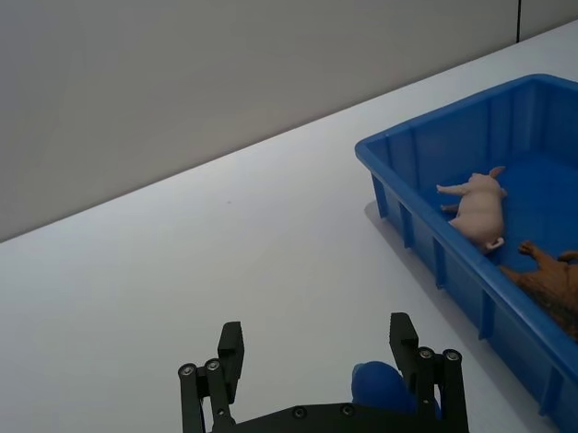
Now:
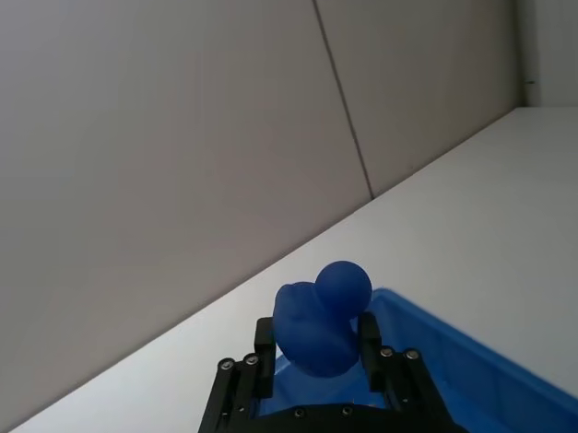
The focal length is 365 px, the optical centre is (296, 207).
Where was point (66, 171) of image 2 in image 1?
out of view
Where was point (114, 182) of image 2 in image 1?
out of view
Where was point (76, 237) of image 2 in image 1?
[222, 16]
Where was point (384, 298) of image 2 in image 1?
[537, 80]
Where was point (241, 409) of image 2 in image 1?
on the gripper
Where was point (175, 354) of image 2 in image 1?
[293, 146]
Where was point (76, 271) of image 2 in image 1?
[218, 51]
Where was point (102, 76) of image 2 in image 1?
out of view
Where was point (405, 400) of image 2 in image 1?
on the gripper
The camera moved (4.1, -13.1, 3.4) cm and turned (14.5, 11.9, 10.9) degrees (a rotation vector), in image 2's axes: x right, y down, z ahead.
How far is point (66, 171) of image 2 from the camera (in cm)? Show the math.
Match in image 1: out of view, so can't triangulate
Depth ≈ 41.9 cm
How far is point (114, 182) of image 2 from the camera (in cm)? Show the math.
Match in image 1: out of view, so can't triangulate
Depth ≈ 44.8 cm
